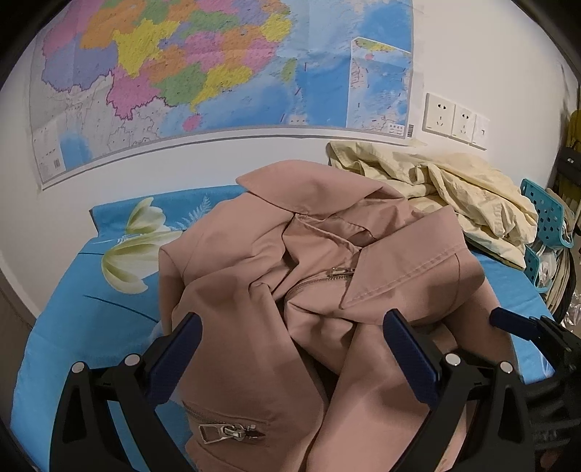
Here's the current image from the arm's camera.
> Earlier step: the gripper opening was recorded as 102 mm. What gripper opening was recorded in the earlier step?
The recorded gripper opening was 102 mm.
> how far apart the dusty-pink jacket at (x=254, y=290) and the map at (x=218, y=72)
about 33.8 cm
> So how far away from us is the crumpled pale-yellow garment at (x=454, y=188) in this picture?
about 27.4 cm
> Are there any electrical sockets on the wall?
Yes, there is a row of white sockets on the wall.
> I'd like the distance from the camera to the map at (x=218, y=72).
about 26.4 cm
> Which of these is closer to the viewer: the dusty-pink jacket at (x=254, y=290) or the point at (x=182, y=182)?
the dusty-pink jacket at (x=254, y=290)
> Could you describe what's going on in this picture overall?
A dusty-pink garment with metal zips lies crumpled on a blue patterned surface, with black gripper parts in the foreground. Behind it are a pale-yellow heap of fabric, a white wall with sockets and a colourful map.
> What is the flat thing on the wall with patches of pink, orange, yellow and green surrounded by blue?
It is a map.
